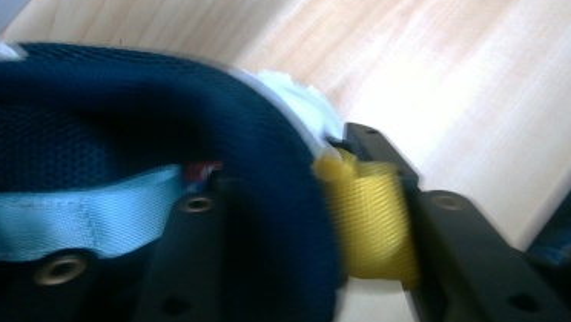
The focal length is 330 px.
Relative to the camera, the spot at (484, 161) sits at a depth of 16.6 cm.
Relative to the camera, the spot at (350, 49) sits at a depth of 15.8 cm.
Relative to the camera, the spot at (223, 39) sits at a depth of 15.1 cm.
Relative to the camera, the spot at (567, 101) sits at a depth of 17.1 cm.
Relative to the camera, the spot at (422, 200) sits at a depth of 7.6 cm.
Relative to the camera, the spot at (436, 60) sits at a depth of 16.3 cm.
